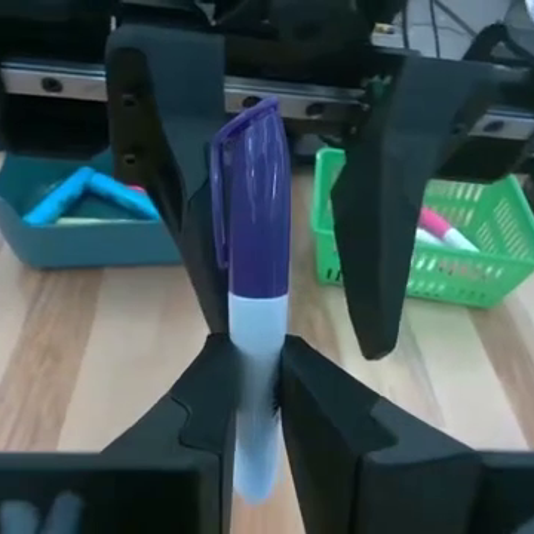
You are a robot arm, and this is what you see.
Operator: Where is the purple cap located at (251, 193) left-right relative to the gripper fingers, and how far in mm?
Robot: 3 mm left
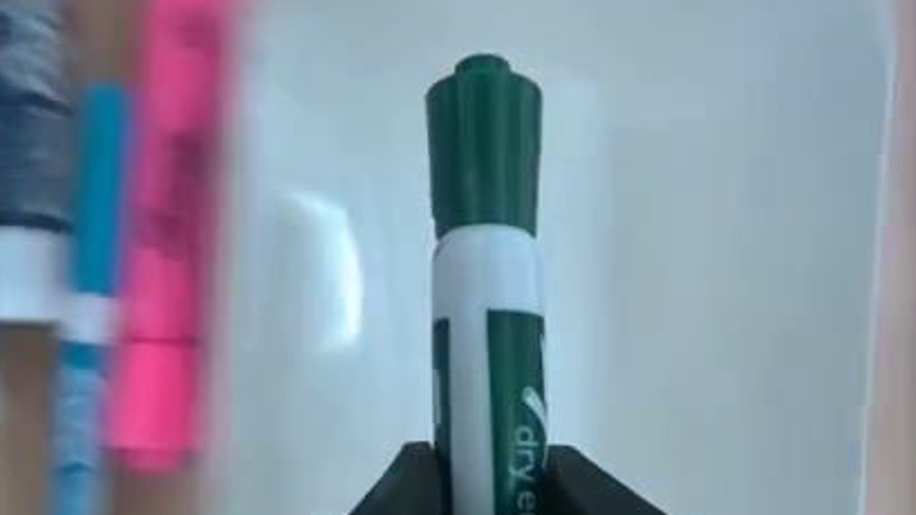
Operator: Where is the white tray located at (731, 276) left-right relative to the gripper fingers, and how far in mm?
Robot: 93 mm right
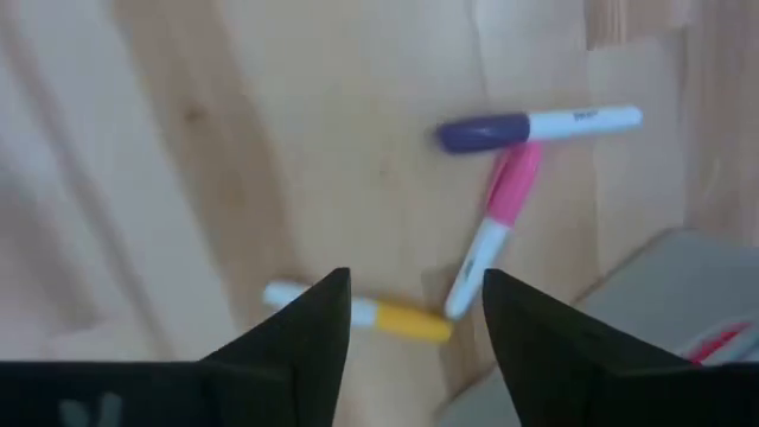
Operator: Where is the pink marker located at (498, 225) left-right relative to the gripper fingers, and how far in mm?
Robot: 43 mm right
